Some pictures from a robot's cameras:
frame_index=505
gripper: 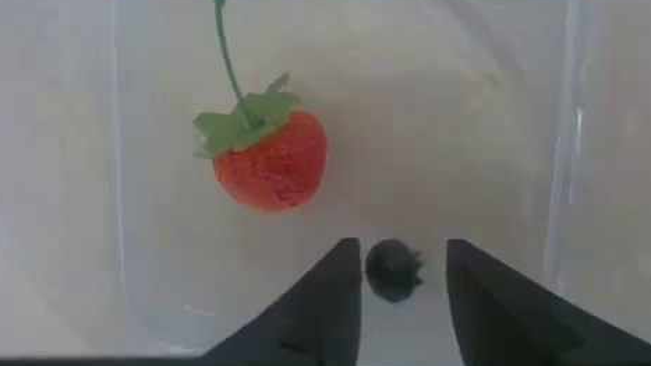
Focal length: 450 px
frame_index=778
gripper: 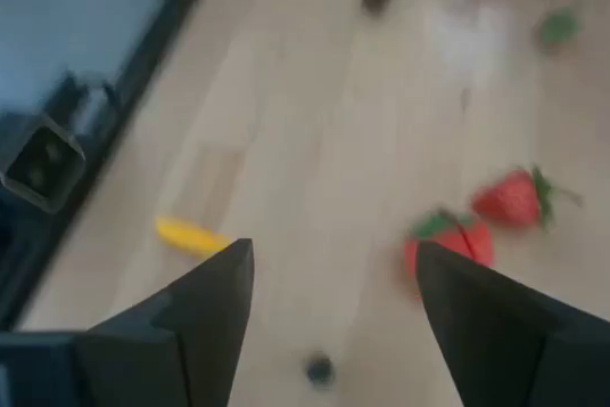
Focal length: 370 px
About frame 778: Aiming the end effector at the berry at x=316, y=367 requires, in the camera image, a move down.
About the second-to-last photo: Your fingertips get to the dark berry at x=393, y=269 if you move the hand 0.4 centimeters left, 0.8 centimeters down and 1.1 centimeters forward.
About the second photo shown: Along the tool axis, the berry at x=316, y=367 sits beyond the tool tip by 6.3 centimeters.
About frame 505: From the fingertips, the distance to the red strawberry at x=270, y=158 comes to 4.3 centimeters.
